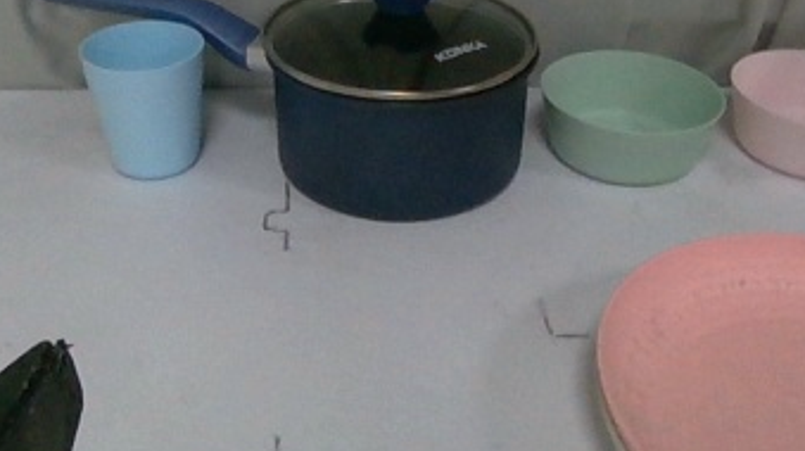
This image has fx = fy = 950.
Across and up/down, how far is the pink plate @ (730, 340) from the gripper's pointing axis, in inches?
right 6.8, then down 9.5

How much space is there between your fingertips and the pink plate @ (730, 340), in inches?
16.0

